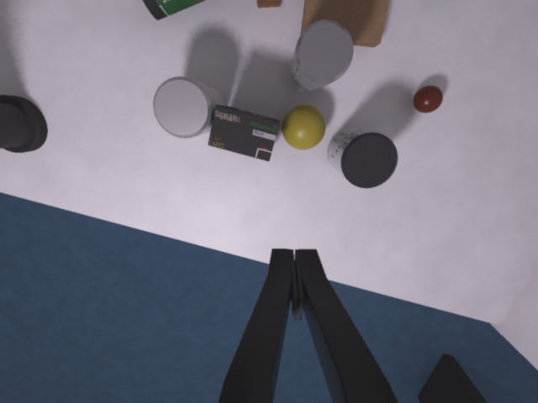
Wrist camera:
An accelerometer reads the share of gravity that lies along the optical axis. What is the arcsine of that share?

72 deg

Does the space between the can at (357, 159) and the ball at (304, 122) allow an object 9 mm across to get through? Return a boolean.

true

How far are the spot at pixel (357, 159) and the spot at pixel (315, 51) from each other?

138 mm

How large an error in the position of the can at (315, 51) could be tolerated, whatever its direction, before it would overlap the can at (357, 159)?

73 mm

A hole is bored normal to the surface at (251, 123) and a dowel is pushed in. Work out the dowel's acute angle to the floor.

90 deg

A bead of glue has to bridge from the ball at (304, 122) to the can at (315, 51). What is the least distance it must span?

22 mm

